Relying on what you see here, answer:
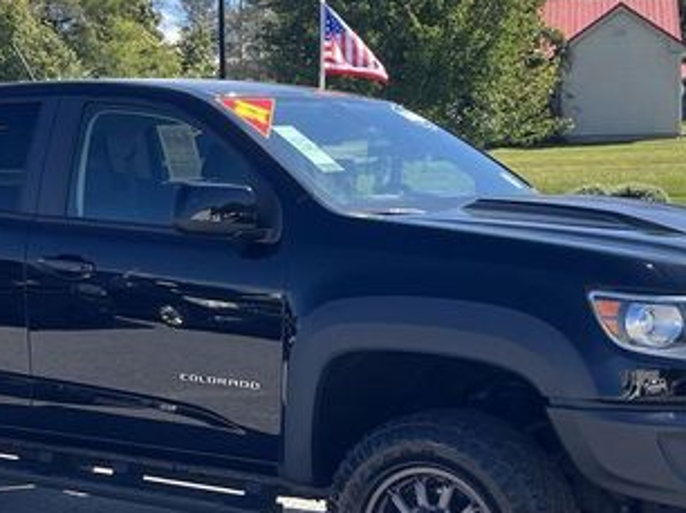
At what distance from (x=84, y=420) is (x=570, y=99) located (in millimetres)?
61706

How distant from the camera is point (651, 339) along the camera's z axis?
440 cm

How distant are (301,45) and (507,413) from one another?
97.1 ft

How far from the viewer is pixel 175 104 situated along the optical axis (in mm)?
5392

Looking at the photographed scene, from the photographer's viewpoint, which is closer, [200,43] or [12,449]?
[12,449]

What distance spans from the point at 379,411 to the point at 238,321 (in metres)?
0.60

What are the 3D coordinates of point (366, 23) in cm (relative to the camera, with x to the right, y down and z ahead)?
(53, -534, 3337)

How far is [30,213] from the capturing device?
18.4ft

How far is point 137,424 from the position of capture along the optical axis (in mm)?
5315

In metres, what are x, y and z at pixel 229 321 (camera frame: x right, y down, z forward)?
(-0.40, 0.23, 5.02)

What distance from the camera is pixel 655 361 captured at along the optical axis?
14.3ft

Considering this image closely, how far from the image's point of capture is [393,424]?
479 centimetres

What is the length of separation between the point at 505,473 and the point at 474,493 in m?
0.13

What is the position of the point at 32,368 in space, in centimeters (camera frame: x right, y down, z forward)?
(-120, 43, 552)

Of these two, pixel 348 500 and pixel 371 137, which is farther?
pixel 371 137

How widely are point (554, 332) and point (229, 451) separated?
1345 mm

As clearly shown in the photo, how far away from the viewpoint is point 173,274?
16.8ft

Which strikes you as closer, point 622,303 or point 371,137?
point 622,303

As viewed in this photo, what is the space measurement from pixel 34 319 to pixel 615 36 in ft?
202

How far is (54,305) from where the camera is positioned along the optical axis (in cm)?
544

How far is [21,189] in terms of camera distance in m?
5.68

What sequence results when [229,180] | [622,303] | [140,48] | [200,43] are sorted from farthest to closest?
[200,43]
[140,48]
[229,180]
[622,303]

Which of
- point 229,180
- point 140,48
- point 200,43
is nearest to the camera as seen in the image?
point 229,180
